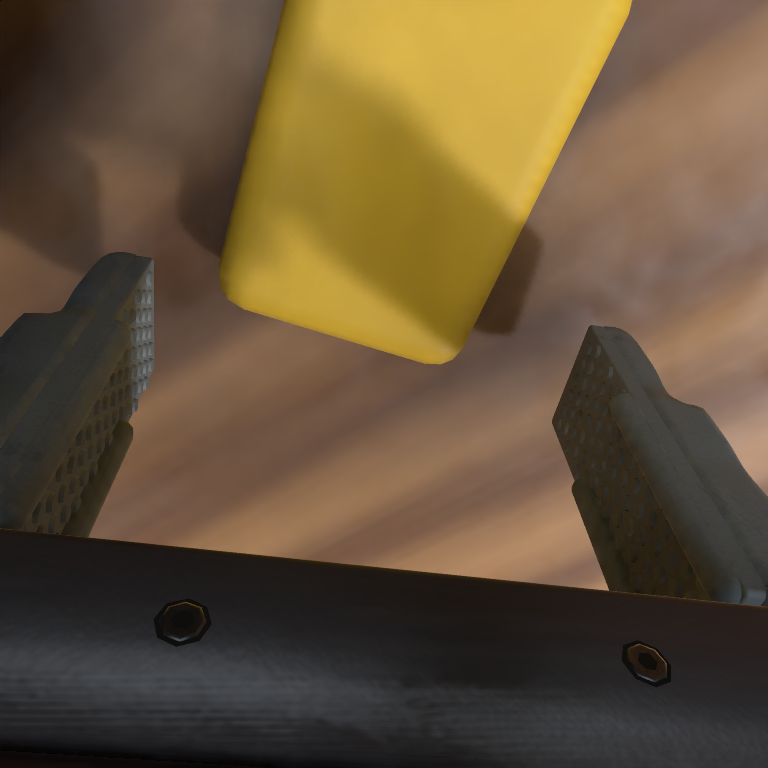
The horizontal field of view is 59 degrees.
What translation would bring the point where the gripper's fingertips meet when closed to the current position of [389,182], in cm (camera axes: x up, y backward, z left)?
(3.1, 2.0, -0.4)

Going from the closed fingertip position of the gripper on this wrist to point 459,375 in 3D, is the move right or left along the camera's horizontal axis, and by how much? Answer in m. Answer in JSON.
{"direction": "right", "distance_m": 0.024}

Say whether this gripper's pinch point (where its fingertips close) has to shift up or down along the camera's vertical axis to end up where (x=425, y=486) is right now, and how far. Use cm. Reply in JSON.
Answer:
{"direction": "down", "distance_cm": 4.0}

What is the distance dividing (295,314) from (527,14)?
0.242 ft

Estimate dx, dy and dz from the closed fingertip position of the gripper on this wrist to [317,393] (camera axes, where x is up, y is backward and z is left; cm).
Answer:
(-1.1, -3.4, 1.5)

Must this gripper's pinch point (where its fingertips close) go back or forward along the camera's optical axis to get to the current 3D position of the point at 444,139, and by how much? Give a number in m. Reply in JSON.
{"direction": "back", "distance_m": 0.024}

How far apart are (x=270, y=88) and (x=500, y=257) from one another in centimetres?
5.7

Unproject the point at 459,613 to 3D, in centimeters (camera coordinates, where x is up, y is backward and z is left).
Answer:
(-2.2, -6.5, -0.7)

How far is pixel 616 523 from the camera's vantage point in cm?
12.5

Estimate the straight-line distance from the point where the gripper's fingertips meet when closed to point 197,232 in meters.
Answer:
0.050

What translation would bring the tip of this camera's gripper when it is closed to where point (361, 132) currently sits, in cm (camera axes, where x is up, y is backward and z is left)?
(3.9, 2.6, 0.1)

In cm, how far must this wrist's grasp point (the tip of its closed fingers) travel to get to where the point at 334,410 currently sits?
4.2

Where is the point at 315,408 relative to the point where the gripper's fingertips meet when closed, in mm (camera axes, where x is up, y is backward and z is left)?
(-16, -37, 16)

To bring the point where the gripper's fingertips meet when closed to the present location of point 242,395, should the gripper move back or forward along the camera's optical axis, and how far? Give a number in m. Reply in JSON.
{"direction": "forward", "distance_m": 0.034}

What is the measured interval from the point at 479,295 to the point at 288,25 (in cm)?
6.5

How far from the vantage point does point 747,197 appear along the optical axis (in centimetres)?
15.9

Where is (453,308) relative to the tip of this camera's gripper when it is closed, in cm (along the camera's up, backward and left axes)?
(0.8, 0.4, -1.9)

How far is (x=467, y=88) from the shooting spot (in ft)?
0.406

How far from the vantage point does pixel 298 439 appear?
0.196 metres

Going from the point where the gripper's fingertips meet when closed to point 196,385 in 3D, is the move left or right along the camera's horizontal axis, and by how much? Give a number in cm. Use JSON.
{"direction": "left", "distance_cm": 4.8}
